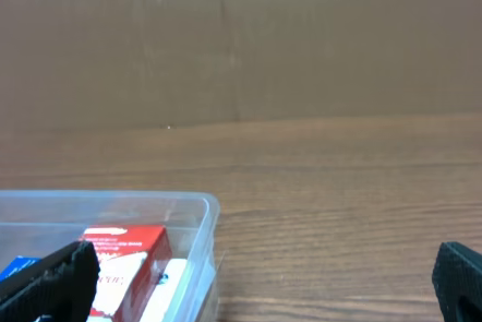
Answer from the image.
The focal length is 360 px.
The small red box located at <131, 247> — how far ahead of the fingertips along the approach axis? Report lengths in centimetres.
The gripper's remaining advance to be level with the small red box located at <131, 247> is 13.4 centimetres.
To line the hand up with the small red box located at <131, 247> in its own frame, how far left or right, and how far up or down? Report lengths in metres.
In the gripper's own frame, pointing the fingers straight at the small red box located at <131, 247> calls for a shift of 0.099 metres to the left and 0.120 metres down.
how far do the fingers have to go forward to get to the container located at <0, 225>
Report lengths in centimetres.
Along the tool axis, the container located at <0, 225> sits beyond the tool tip by 18.1 centimetres.
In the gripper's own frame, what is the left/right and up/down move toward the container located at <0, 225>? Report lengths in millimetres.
Aligning the claw with the container located at <0, 225> in the gripper's own frame takes 238 millimetres to the left and 139 millimetres down.
